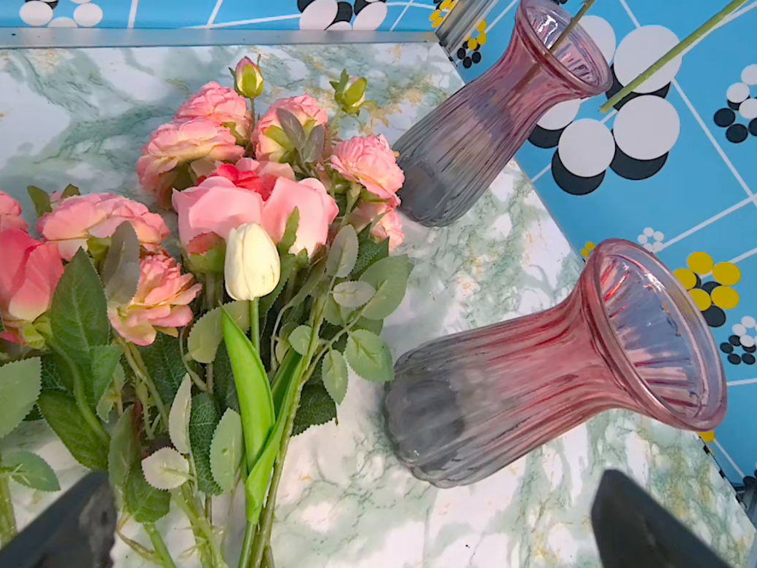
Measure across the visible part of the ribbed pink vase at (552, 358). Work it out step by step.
True size ≈ 21.5 cm
Endpoints: (386, 395), (705, 324)
Size in the image = √((705 - 386)² + (395 - 324)²) = 327 px
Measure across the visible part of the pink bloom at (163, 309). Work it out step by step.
True size ≈ 3.6 cm
Endpoints: (137, 290), (185, 326)
Size in the image = √((185 - 137)² + (326 - 290)²) = 60 px
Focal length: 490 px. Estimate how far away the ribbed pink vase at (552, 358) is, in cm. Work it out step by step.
Depth = focal length · true size / size in the image = 490 · 21.5 / 327 = 32.2 cm
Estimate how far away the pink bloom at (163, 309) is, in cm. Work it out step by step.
Depth = focal length · true size / size in the image = 490 · 3.6 / 60 = 29.4 cm
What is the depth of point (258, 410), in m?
0.293
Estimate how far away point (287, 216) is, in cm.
34.2
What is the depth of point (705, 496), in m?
0.553
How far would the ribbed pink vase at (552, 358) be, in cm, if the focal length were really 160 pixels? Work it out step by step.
Depth = focal length · true size / size in the image = 160 · 21.5 / 327 = 10.5 cm
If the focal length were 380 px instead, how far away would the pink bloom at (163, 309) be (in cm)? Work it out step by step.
Depth = focal length · true size / size in the image = 380 · 3.6 / 60 = 22.8 cm
